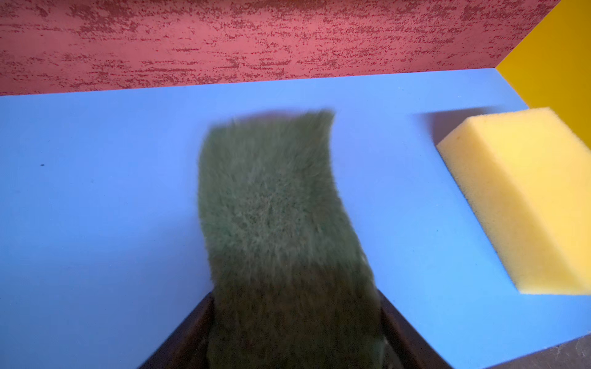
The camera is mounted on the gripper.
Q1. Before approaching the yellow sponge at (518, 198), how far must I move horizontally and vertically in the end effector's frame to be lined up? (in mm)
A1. right by 124 mm / up by 30 mm

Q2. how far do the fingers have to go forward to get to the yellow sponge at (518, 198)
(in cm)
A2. ~3.6 cm

